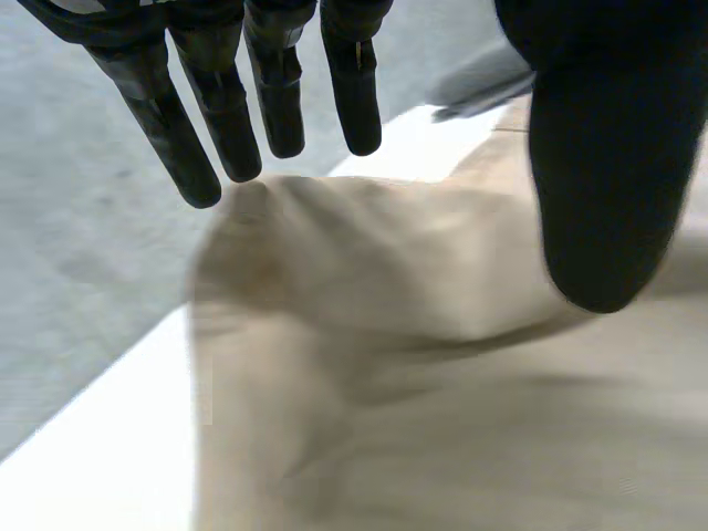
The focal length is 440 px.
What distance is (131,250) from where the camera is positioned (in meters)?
0.525

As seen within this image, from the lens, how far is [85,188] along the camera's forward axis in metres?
0.496

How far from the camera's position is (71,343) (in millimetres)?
478

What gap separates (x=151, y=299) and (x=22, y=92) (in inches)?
10.26

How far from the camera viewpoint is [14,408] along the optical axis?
17.33 inches

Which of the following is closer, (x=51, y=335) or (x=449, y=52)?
(x=51, y=335)

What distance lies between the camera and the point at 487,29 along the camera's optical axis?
3.801ft

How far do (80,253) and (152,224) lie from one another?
0.290ft

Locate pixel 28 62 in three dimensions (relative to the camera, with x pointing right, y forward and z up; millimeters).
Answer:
(-354, 467, 224)

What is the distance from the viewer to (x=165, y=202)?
55.6 centimetres

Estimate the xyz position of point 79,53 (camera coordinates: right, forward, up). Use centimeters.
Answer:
(-32.0, 49.9, 25.1)

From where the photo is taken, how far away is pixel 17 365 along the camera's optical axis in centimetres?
44.4

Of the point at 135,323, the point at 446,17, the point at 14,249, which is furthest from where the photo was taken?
the point at 446,17

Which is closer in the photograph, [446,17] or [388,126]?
[388,126]

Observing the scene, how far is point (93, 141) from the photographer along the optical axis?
504mm

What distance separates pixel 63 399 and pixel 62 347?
5.6 centimetres

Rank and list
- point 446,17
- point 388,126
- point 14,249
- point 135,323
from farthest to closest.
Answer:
point 446,17 > point 388,126 > point 135,323 > point 14,249

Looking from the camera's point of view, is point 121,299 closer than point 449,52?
Yes

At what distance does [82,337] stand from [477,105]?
0.538m

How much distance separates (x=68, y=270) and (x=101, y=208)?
8.0cm

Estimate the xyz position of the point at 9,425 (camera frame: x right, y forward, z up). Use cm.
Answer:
(-35.0, 43.6, -15.8)

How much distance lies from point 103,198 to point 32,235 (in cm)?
8.3

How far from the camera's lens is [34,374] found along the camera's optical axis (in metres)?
0.453
